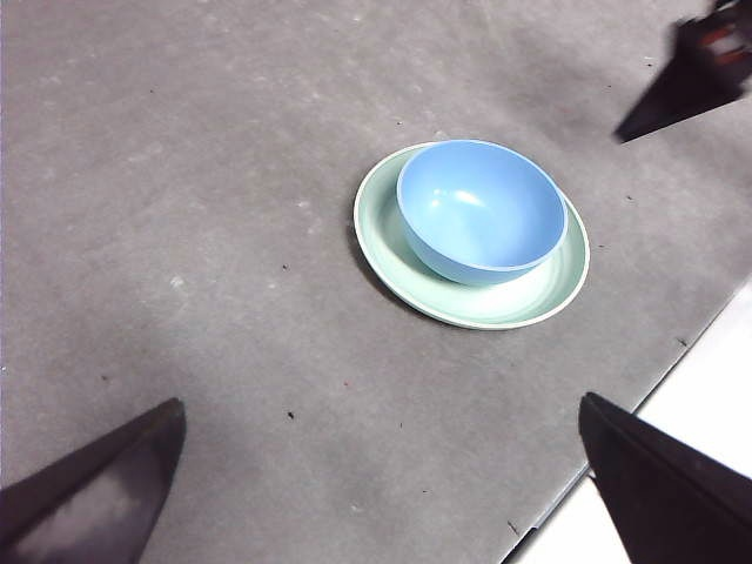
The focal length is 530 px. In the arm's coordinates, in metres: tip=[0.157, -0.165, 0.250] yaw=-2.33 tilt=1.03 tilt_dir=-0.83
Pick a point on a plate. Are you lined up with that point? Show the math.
Plate: pixel (521, 302)
Spot straight below the gripper: below the image
Offset right in the image ≈ 0.137 m
Offset up in the image ≈ 0.202 m
Image right, in the arm's axes = (cos(yaw), sin(yaw)) = (cos(-2.33), sin(-2.33)) = (-0.688, -0.725)
Image up, in the arm's axes = (-sin(yaw), cos(yaw)) = (0.725, -0.688)
Move = offset right · image right + offset up · image up = 0.137 · (-0.688, -0.725) + 0.202 · (0.725, -0.688) = (0.052, -0.238) m
Goal = tip + move = (0.157, -0.165) + (0.052, -0.238) = (0.209, -0.403) m
Distance to move = √(0.052² + (-0.238)²) = 0.244 m
Lined up (within 0.02 m)? 0.244 ≥ 0.02, so no
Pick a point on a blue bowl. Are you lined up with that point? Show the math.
Blue bowl: pixel (484, 214)
Spot straight below the gripper: below the image
Offset right in the image ≈ 0.114 m
Offset up in the image ≈ 0.288 m
Image right, in the arm's axes = (cos(yaw), sin(yaw)) = (cos(-2.33), sin(-2.33)) = (-0.688, -0.725)
Image up, in the arm's axes = (-sin(yaw), cos(yaw)) = (0.725, -0.688)
Move = offset right · image right + offset up · image up = 0.114 · (-0.688, -0.725) + 0.288 · (0.725, -0.688) = (0.130, -0.281) m
Goal = tip + move = (0.157, -0.165) + (0.130, -0.281) = (0.287, -0.446) m
Distance to move = √(0.130² + (-0.281)²) = 0.310 m
Lined up (within 0.02 m)? 0.310 ≥ 0.02, so no
